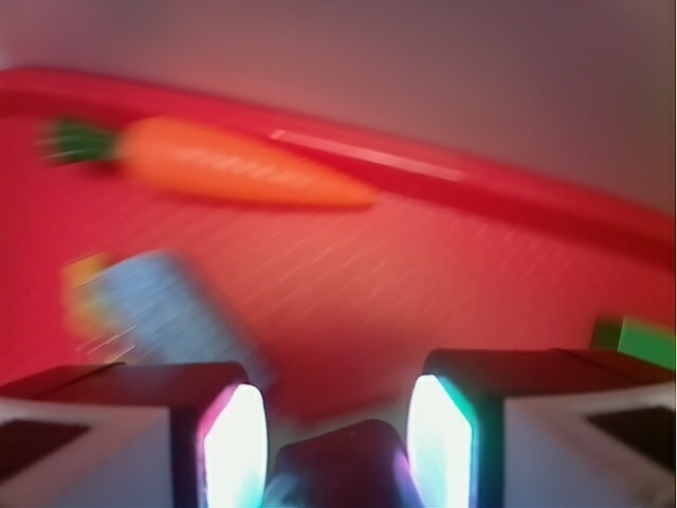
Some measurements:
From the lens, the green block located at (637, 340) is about 5.6 inches away.
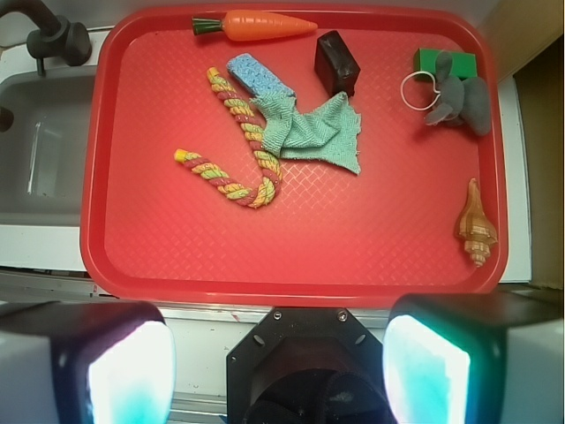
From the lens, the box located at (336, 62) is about 11.0 inches away.
